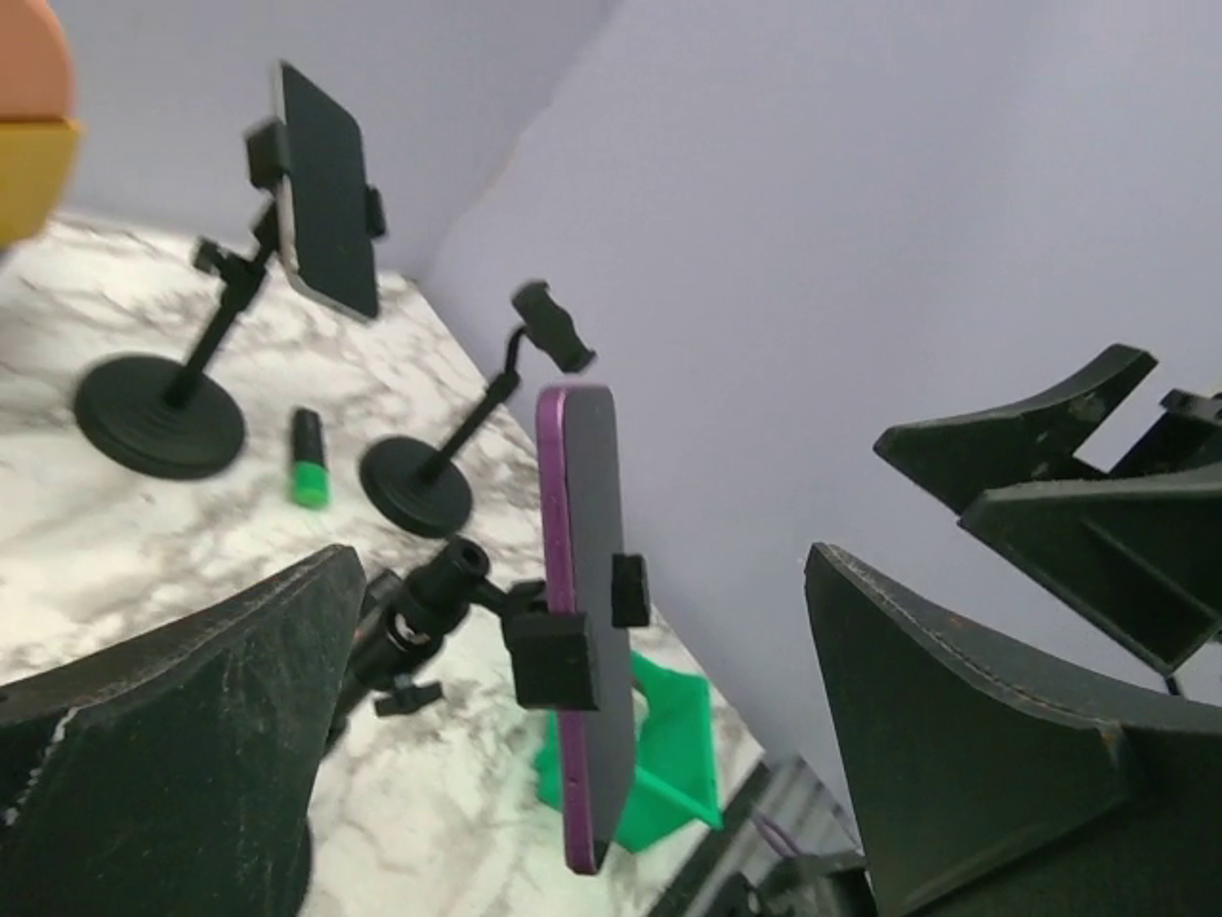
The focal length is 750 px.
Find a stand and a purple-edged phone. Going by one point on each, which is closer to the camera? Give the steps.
Stand: at (413, 482), depth ≈ 66.3 cm
Purple-edged phone: at (575, 415), depth ≈ 21.7 cm
Depths: 21.7 < 66.3
Closer: purple-edged phone
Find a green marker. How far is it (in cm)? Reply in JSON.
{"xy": [312, 488], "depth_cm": 57.6}
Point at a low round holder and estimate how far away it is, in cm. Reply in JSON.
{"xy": [193, 440], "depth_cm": 52.6}
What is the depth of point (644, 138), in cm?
82.5
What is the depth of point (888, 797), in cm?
10.6
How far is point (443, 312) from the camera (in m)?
0.989
